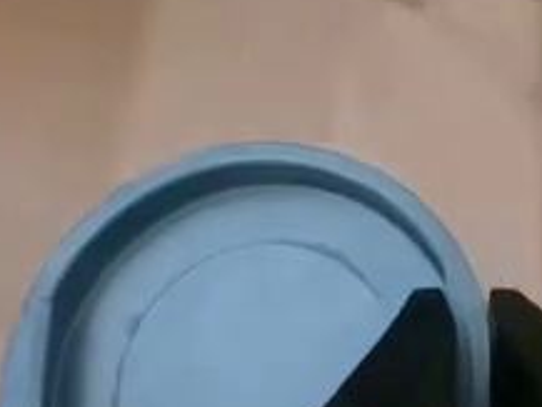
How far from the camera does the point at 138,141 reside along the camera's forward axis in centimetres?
18.9

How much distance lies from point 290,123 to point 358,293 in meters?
0.082

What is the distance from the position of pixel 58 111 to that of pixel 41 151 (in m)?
0.011

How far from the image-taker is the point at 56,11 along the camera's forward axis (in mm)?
207

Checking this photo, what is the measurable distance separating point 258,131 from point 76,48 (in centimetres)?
5.1

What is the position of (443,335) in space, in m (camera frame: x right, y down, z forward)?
(0.019, 0.015, 0.089)

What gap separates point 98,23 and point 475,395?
0.468 ft

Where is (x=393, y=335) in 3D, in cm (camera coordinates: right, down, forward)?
(1.4, 1.5, 8.9)

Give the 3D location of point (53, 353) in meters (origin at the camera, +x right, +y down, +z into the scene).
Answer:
(-0.028, 0.020, 0.113)

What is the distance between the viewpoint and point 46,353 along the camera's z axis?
11.2 cm

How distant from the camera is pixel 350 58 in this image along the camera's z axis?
19.0 cm

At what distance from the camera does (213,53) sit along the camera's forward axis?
196mm

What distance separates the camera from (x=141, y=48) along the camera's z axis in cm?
19.9

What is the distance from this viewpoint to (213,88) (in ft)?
0.630

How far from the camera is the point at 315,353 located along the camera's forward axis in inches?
4.29

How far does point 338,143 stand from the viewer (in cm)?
18.2

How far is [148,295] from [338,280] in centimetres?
2.6
